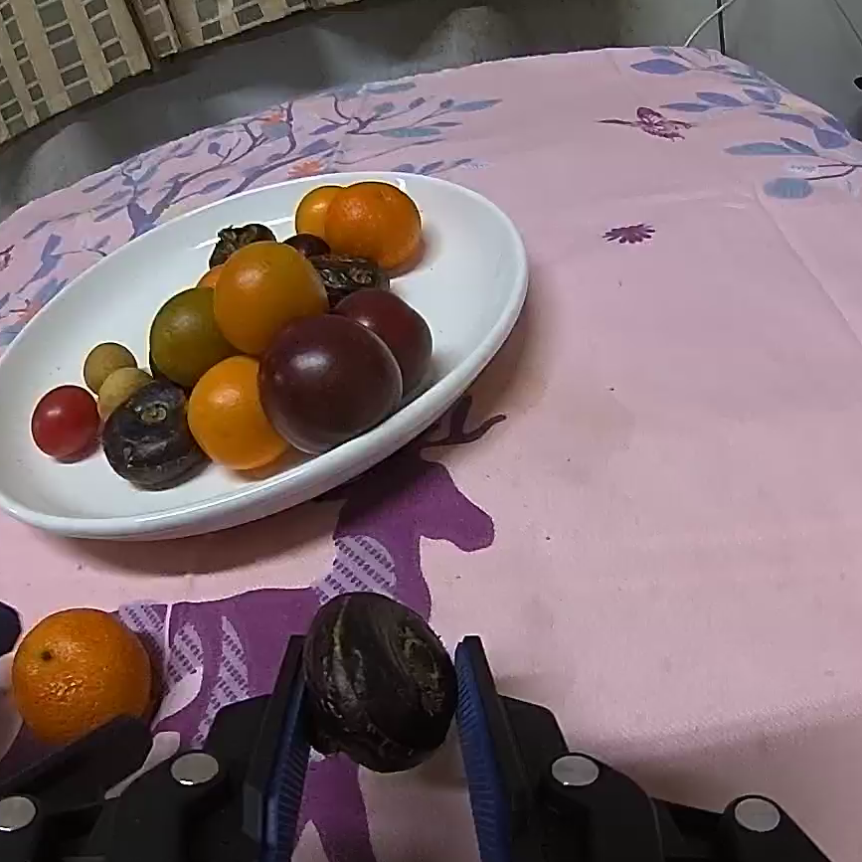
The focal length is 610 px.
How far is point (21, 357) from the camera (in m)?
0.274
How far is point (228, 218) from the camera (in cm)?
33.1
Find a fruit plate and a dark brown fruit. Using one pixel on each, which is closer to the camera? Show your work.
Fruit plate: at (468, 278), depth ≈ 24.9 cm
Dark brown fruit: at (385, 314), depth ≈ 19.8 cm
Depths: 19.8 < 24.9
Answer: dark brown fruit
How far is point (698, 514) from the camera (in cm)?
16.2
